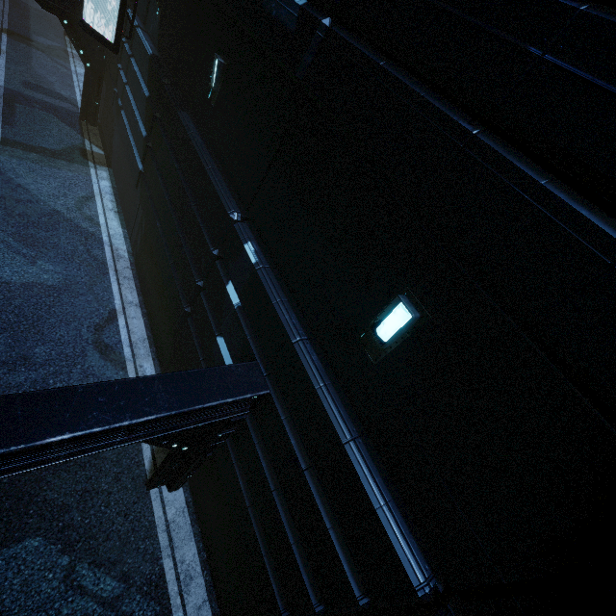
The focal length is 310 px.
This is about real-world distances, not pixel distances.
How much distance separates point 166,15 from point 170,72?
1.86m

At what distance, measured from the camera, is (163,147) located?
28.1 feet

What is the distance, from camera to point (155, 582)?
249 inches

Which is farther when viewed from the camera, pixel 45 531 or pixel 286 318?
pixel 45 531

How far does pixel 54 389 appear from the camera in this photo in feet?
10.9

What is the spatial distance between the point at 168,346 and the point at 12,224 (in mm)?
6702

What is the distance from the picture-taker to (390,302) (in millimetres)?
3338

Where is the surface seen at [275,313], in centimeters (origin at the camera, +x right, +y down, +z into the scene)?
(-50, 8, 478)

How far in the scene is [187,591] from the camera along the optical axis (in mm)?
6500

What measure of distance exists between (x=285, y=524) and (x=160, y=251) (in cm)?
742

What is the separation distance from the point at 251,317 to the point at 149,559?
5816 millimetres

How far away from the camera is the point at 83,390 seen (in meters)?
3.46

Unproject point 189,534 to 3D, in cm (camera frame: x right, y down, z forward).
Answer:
(-275, 525, 714)

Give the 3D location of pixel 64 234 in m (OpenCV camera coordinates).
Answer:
(-8.44, -2.55, 10.65)

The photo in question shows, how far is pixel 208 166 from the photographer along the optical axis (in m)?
6.62

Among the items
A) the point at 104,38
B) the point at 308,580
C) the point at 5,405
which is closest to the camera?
the point at 5,405

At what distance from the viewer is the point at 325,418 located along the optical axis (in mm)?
3998

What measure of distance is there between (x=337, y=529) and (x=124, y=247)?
38.9 ft

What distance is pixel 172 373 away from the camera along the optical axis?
415cm

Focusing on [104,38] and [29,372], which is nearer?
[29,372]

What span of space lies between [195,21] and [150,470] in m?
11.0

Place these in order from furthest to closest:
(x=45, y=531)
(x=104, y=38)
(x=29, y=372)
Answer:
(x=104, y=38) > (x=29, y=372) > (x=45, y=531)

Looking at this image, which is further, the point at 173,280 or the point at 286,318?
the point at 173,280
